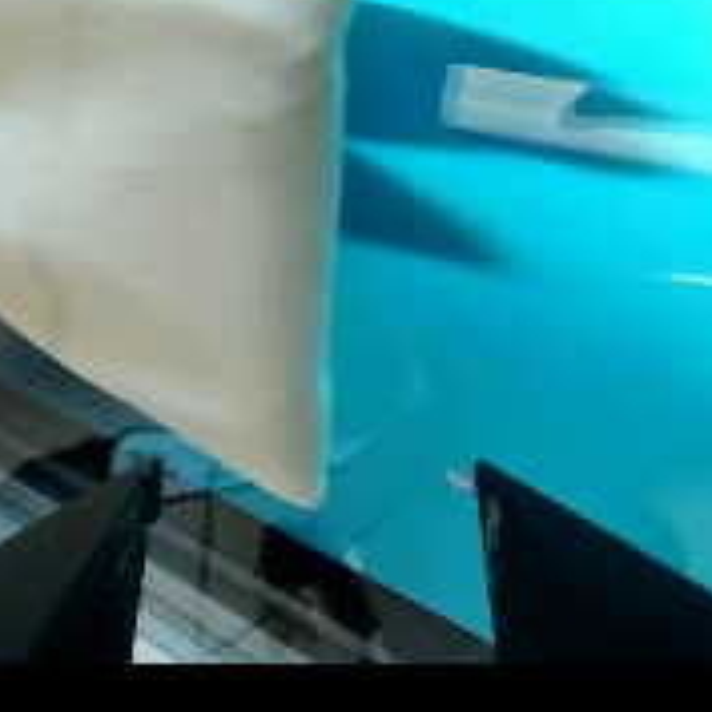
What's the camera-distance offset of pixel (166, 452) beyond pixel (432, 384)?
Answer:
Roughly 3.9 inches.
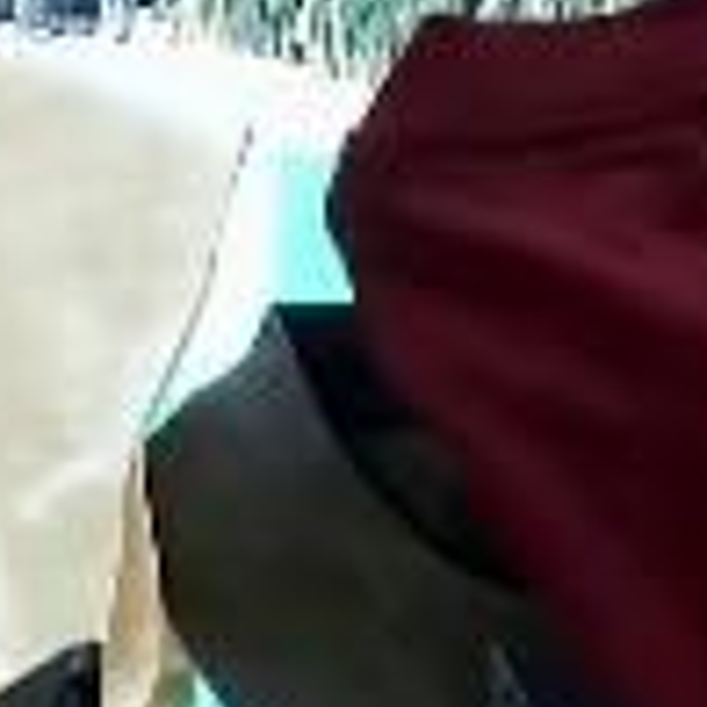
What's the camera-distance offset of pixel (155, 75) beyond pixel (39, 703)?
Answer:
Roughly 12.1 inches.
